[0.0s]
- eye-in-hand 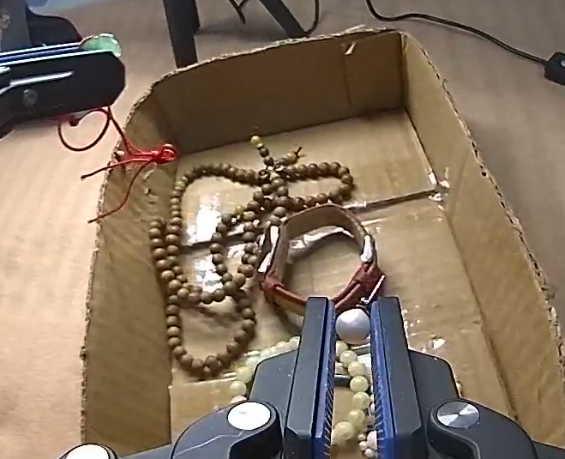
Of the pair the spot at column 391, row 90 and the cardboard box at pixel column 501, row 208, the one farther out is the spot at column 391, row 90.
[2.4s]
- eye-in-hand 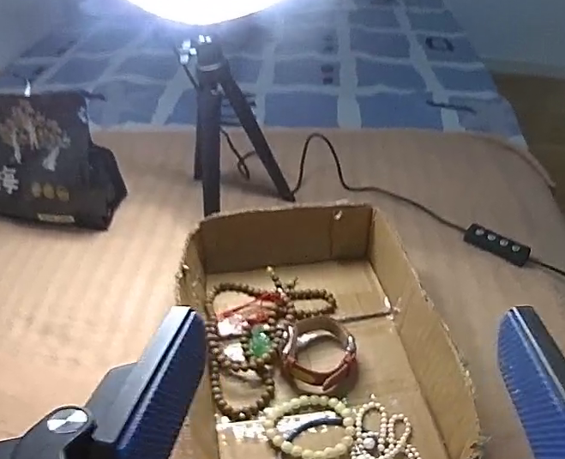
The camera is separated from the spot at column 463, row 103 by 77.9 cm.
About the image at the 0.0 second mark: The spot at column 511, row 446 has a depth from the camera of 7.0 cm.
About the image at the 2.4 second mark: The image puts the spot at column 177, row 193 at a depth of 58.8 cm.
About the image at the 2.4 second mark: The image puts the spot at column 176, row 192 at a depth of 58.8 cm.
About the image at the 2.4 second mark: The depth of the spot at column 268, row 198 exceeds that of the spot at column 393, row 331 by 16.0 cm.
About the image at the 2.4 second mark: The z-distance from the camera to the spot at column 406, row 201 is 56.3 cm.
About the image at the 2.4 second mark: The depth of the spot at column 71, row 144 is 49.2 cm.
